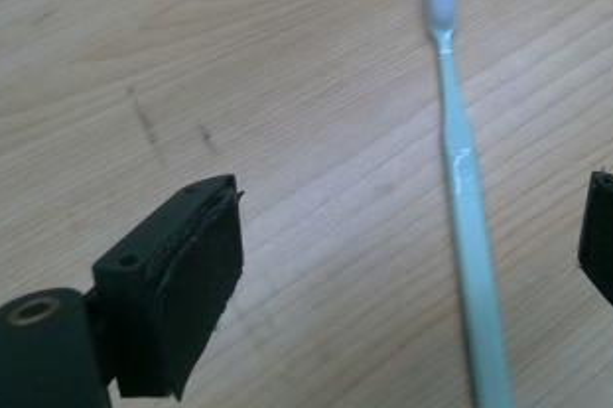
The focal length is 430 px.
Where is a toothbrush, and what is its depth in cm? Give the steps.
Location: (464, 202)
Endpoints: (447, 190), (480, 186)
Apparent size = √((480 - 447)² + (190 - 186)²) = 33 px
Real size ≈ 1.4 cm
Depth = focal length · real size / apparent size = 430 · 1.4 / 33 = 18.2 cm
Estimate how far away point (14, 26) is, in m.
0.197
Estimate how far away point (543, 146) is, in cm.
18.3
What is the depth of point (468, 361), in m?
0.162
